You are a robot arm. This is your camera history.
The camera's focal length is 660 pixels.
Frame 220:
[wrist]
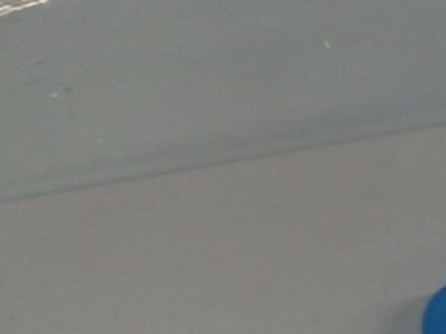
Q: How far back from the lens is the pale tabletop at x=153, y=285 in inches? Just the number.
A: 16.1
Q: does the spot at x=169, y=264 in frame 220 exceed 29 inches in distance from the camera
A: No.
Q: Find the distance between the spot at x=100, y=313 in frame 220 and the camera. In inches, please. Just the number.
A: 15.6
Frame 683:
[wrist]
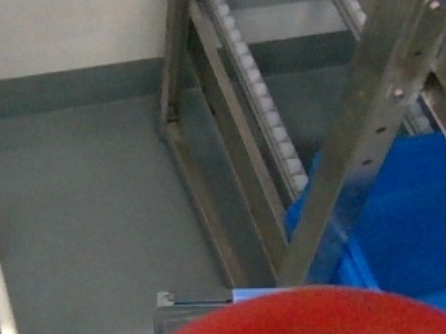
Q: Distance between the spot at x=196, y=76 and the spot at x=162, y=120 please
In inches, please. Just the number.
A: 6.8
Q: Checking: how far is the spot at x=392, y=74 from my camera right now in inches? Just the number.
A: 25.8
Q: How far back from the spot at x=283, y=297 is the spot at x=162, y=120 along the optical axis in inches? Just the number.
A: 54.9
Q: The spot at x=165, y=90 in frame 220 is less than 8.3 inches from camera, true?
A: No.
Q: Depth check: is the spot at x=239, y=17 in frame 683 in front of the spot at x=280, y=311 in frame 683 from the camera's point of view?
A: No.
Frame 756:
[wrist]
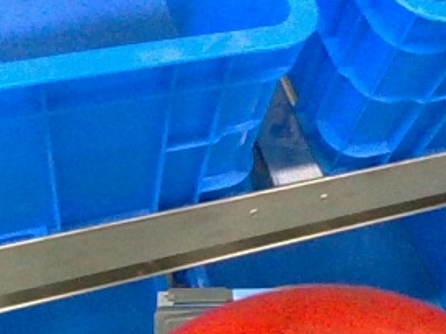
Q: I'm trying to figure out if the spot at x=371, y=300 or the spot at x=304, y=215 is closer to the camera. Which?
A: spot at x=371, y=300
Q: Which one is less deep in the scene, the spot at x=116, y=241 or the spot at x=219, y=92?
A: spot at x=219, y=92
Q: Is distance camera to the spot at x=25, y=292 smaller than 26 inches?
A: Yes.
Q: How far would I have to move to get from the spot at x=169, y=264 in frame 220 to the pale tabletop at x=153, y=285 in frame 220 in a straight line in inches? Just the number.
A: 0.8
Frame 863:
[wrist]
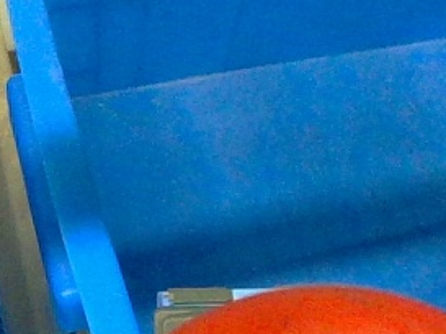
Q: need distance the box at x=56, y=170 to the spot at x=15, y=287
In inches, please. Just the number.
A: 5.7
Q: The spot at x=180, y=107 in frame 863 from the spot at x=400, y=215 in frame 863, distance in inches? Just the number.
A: 6.4
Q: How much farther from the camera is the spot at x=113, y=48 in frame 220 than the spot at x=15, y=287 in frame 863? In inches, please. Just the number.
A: 5.0
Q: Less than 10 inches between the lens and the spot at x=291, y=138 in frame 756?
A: No.
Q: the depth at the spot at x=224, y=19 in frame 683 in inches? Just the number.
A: 52.9
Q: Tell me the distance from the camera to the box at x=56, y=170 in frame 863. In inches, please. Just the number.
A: 9.0
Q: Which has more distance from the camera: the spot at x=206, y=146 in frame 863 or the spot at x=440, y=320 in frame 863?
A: spot at x=206, y=146 in frame 863
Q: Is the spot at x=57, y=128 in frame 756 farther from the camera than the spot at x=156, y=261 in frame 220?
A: No.
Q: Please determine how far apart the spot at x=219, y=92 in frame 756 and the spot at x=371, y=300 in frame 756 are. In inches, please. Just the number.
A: 10.8
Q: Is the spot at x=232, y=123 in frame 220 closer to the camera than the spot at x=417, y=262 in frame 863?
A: No.
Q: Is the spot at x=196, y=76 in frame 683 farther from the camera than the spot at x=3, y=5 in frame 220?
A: Yes.
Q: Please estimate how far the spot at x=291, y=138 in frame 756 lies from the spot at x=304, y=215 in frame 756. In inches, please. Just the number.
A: 2.4
